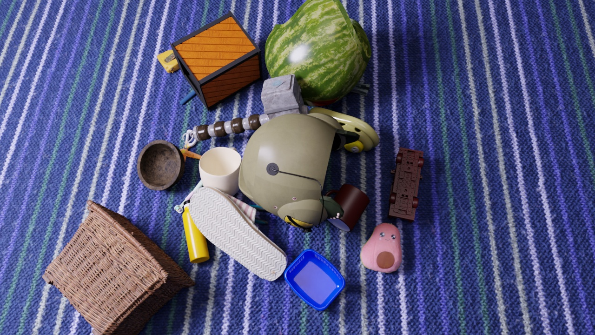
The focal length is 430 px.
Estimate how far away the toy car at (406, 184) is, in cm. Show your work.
Opposite edges: (410, 149), (400, 218)
True span ≈ 16.1 cm
Span in pixels = √((410 - 400)² + (218 - 149)²) = 70 px
Depth = focal length × true span / span in pixels = 430 × 16.1 / 70 = 98.9 cm
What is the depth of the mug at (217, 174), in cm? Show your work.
Opposite edges: (224, 146), (224, 192)
True span ≈ 10.8 cm
Span in pixels = 192 - 146 = 46 px
Depth = focal length × true span / span in pixels = 430 × 10.8 / 46 = 101.0 cm
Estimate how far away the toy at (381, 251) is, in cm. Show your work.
Opposite edges: (382, 222), (382, 272)
True span ≈ 10.9 cm
Span in pixels = 272 - 222 = 50 px
Depth = focal length × true span / span in pixels = 430 × 10.9 / 50 = 93.7 cm
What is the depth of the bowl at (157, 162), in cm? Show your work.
Opposite edges: (160, 139), (160, 190)
True span ≈ 12.3 cm
Span in pixels = 190 - 139 = 51 px
Depth = focal length × true span / span in pixels = 430 × 12.3 / 51 = 103.7 cm
